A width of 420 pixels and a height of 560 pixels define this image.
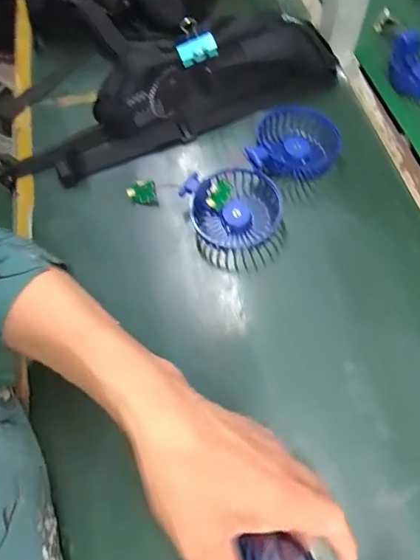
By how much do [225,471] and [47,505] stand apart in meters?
0.161

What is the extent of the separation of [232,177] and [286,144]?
75mm

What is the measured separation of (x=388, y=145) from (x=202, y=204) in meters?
0.222

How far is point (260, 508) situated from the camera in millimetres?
255

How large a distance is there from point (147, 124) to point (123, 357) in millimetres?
299

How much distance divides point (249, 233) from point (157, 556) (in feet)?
0.875

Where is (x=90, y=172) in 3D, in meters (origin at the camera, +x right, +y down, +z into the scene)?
(-0.132, -0.125, 0.466)

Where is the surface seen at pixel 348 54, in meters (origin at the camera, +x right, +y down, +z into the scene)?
(0.180, -0.294, 0.498)

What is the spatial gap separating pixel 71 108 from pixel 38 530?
445mm

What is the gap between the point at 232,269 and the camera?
1.464 ft

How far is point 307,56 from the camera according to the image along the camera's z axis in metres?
0.452

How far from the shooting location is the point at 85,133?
48.1cm

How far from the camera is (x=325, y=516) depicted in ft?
0.873

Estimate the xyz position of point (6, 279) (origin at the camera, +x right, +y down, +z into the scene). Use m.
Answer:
(-0.140, -0.005, 0.307)

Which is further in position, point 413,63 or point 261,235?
point 413,63

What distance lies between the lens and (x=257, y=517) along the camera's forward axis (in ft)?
0.837

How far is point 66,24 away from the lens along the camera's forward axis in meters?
0.566

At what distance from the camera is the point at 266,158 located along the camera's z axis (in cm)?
41.7

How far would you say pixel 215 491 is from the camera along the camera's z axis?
253 millimetres
